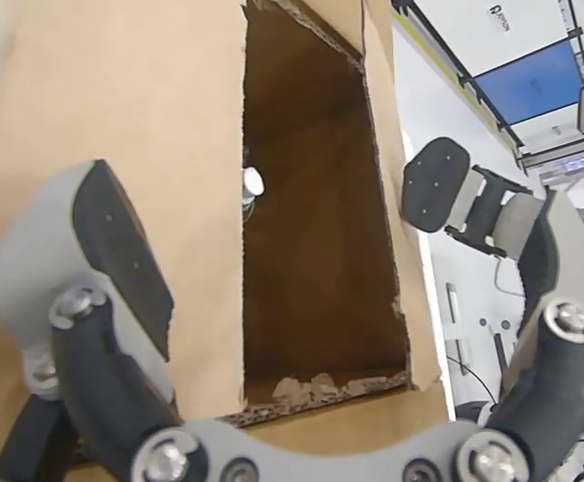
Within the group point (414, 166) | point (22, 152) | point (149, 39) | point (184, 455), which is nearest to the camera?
point (184, 455)

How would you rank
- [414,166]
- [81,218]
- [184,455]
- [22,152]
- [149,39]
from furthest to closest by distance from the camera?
[414,166], [149,39], [22,152], [81,218], [184,455]

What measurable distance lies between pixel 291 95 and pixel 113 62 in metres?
0.218

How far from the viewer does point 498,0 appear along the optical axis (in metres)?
2.937

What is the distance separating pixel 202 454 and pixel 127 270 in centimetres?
4.3

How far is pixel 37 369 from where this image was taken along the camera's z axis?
0.083m

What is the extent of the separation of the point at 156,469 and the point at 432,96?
141.33 inches

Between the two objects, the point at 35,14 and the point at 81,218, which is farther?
the point at 35,14

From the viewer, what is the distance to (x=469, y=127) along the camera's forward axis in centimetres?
390.2

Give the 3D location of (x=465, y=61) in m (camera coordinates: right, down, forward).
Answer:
(1.606, -1.652, 3.713)

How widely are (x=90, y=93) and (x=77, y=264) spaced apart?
86mm

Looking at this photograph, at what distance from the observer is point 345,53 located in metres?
0.307

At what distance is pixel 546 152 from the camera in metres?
5.575

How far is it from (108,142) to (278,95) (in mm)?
229

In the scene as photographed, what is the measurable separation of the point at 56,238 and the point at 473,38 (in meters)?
4.067

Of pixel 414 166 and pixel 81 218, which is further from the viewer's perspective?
pixel 414 166

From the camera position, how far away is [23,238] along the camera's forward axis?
0.085 m

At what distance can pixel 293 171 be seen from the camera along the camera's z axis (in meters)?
0.384

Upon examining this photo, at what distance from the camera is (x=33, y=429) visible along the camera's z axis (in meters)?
0.084

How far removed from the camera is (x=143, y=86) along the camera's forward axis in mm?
160

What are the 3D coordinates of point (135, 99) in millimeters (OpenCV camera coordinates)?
(-57, -52, 157)

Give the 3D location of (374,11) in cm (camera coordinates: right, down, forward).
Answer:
(6.9, -19.4, 34.0)

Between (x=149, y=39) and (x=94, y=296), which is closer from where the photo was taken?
(x=94, y=296)
